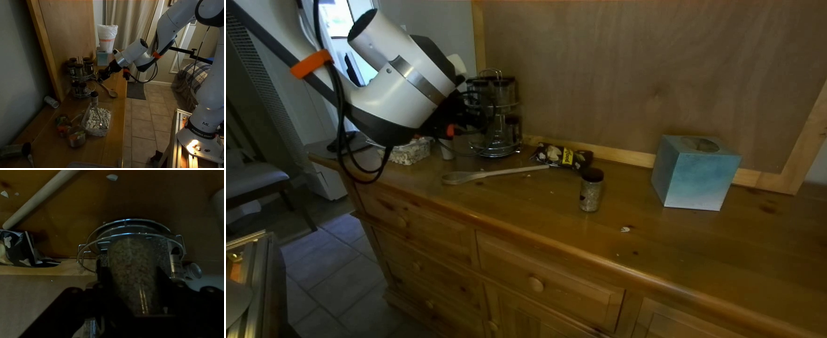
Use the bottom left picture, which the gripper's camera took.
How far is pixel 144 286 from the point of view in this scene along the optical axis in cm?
14.2

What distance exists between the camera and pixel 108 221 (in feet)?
0.905

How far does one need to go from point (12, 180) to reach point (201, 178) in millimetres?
221

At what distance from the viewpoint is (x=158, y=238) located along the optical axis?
0.772 ft

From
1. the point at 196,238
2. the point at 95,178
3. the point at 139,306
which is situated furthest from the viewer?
the point at 196,238

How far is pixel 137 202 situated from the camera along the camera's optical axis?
0.782 ft

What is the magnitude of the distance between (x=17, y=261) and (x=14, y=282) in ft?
0.381

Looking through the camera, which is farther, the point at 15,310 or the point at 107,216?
the point at 15,310

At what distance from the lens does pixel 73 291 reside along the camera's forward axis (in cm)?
11.5

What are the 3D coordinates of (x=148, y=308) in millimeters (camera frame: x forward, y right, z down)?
(134, 28, 42)

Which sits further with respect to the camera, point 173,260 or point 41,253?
point 41,253

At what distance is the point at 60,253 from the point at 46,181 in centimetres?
19.6

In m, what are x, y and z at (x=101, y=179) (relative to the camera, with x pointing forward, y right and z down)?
(0.200, -0.013, -0.087)

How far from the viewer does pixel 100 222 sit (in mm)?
278

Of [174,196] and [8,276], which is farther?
[8,276]

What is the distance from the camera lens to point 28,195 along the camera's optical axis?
0.220 meters

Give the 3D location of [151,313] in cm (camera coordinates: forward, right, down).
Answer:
(13.3, 3.0, 4.6)

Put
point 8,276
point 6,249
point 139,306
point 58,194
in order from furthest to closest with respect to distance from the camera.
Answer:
point 8,276
point 6,249
point 58,194
point 139,306

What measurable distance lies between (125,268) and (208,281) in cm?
43.6

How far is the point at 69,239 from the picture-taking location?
321 millimetres

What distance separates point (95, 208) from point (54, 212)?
63 millimetres

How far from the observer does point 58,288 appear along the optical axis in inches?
14.18

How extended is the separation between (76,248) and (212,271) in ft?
1.217
